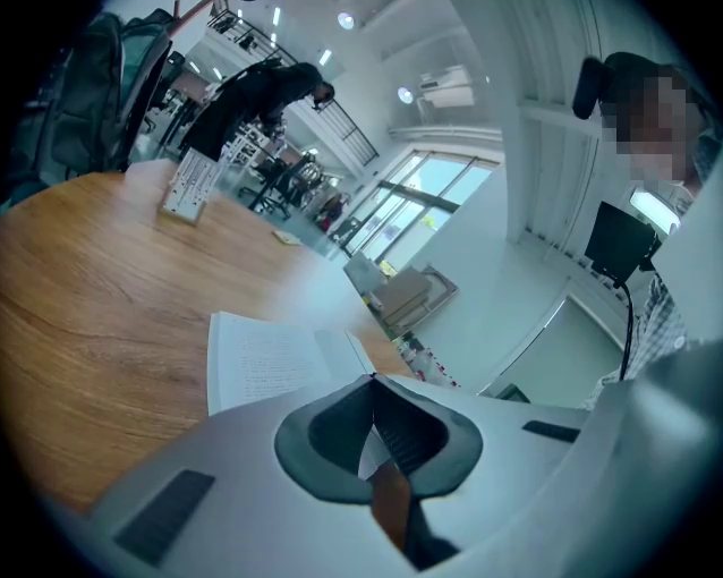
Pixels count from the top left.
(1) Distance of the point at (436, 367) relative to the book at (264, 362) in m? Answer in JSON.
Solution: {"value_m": 2.42}
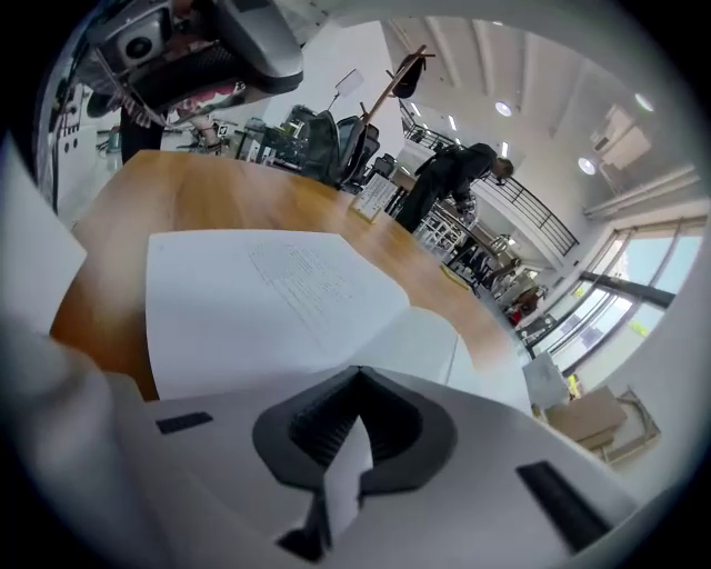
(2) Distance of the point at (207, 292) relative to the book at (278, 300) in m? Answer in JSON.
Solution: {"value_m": 0.06}
